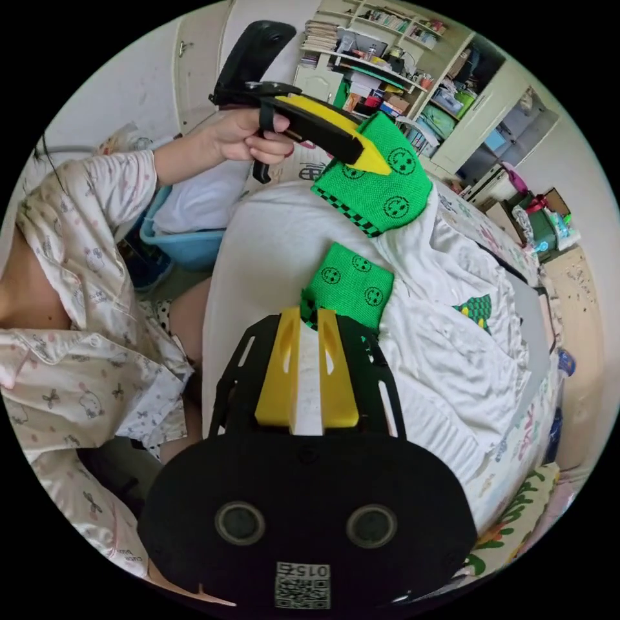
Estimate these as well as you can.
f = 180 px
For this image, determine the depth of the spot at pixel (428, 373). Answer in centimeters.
About 26.6 centimeters
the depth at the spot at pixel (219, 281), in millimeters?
About 252 millimeters
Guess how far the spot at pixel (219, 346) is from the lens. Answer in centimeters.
About 22.4 centimeters
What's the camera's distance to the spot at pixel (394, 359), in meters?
About 0.258 meters
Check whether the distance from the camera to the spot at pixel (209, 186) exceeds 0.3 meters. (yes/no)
Yes
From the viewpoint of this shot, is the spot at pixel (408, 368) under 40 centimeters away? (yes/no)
Yes
